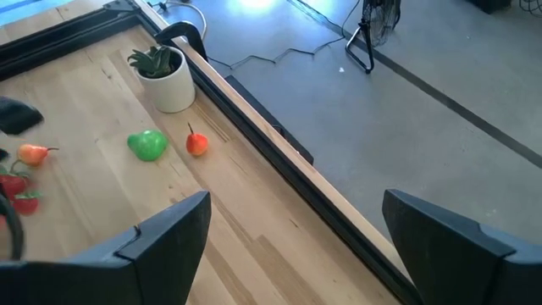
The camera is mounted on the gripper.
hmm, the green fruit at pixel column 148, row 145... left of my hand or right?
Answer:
Left
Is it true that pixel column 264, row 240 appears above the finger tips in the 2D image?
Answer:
No
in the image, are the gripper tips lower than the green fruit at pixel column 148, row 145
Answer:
Yes
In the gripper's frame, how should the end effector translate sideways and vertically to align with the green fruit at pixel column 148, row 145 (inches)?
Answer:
Left by 7.7 in, then down by 2.9 in
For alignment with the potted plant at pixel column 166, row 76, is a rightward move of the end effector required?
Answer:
No
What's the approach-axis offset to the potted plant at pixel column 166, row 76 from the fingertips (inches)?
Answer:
Approximately 12.2 in
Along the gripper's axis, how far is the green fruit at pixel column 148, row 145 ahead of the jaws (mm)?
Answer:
Approximately 279 mm
